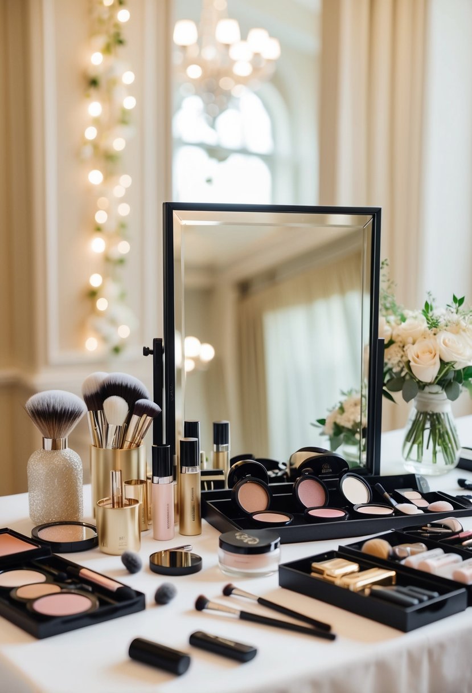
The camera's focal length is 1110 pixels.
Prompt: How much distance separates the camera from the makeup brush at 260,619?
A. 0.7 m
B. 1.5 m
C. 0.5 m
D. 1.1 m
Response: D. 1.1 m

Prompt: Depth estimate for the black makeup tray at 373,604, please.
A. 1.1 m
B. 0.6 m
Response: A. 1.1 m

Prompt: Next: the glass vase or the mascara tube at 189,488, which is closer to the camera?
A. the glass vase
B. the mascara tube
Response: B. the mascara tube

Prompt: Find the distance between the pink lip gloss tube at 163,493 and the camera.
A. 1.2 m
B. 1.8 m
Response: A. 1.2 m

